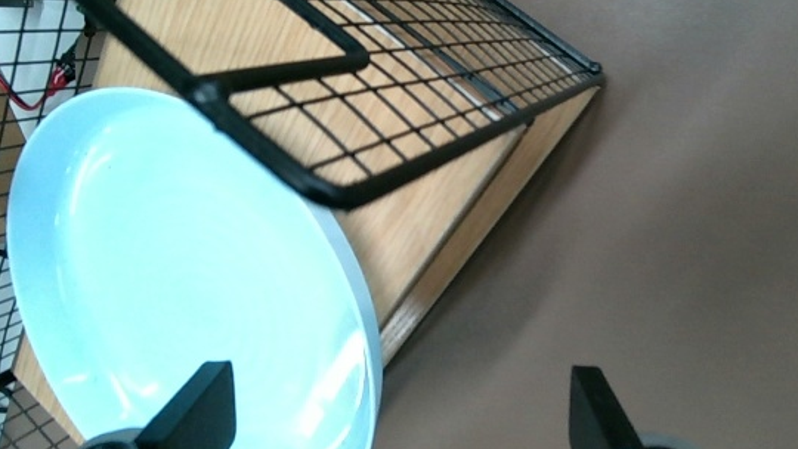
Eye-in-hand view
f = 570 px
the plate at [176, 273] left or right of hand: left
the plate at [176, 273] z distance from camera: 0.227 metres
